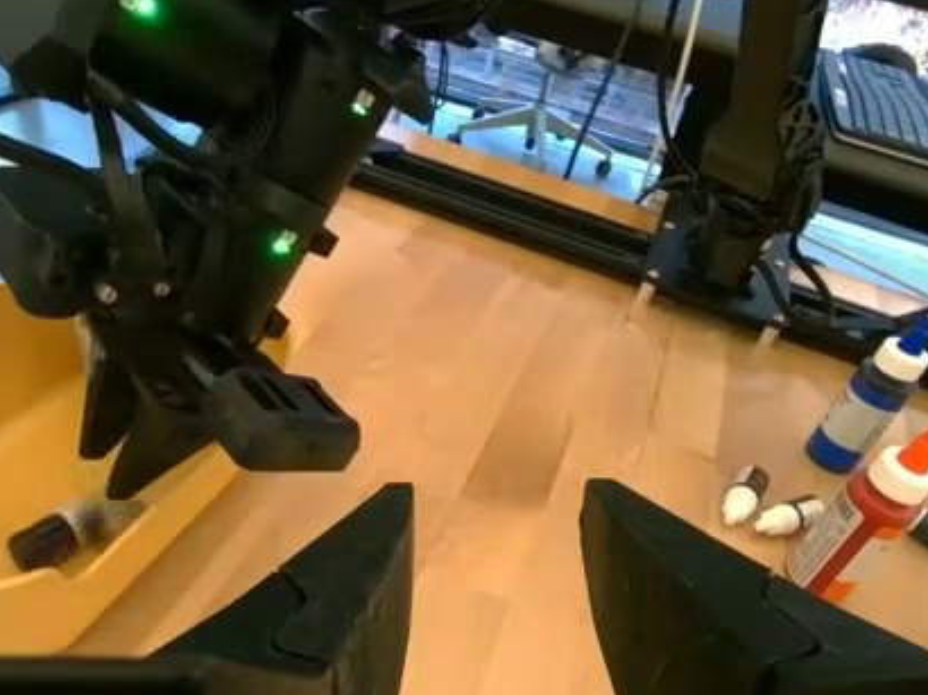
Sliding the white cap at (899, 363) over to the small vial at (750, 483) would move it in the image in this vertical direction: down.
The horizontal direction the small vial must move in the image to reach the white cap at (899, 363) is right.
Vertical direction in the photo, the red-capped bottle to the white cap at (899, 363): up.
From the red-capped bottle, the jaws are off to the left as seen in the photo.
